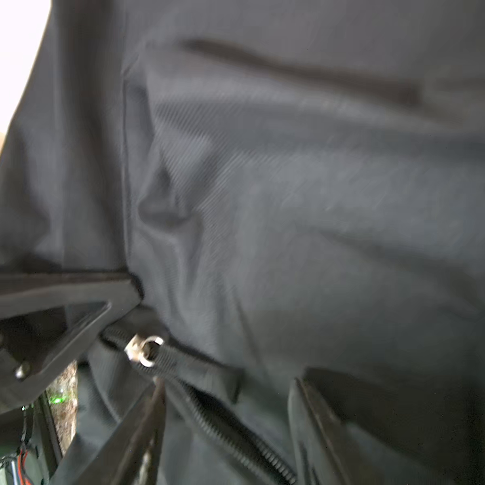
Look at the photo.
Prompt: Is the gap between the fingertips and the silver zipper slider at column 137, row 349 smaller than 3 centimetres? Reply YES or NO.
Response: NO

